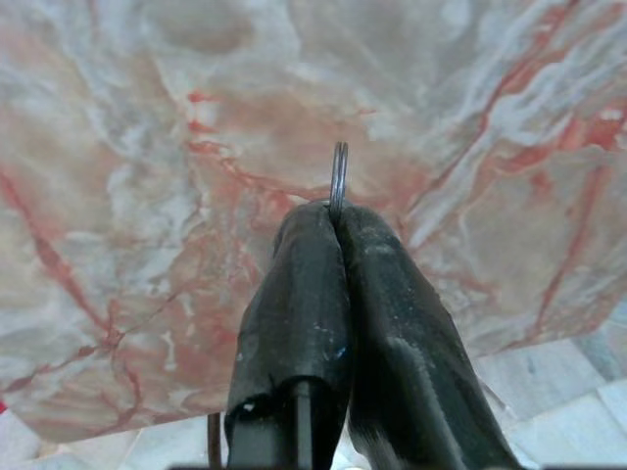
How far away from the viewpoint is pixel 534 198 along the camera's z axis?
40.6cm

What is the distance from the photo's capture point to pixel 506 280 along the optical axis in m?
0.48

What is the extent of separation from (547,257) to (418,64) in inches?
12.27

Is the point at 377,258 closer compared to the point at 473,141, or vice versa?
the point at 377,258

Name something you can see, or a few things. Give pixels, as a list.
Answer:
- key ring [339,181]

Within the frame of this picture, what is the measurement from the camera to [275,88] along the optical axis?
0.29 m

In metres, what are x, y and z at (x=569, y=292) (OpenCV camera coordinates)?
(0.357, 0.086, 0.529)

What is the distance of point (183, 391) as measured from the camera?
0.50 meters

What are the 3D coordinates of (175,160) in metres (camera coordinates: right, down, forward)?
(-0.103, -0.054, 0.308)

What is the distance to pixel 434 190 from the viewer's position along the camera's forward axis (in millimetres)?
374

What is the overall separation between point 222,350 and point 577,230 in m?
0.43

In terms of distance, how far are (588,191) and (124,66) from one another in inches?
17.93

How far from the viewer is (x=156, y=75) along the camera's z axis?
0.883 ft

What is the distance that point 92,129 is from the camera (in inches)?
11.15

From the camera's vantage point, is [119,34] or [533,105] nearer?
[119,34]

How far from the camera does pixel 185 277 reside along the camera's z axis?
0.38 meters

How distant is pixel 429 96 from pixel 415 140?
3.8 centimetres

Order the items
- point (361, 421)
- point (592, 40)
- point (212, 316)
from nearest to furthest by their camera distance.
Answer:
1. point (361, 421)
2. point (592, 40)
3. point (212, 316)
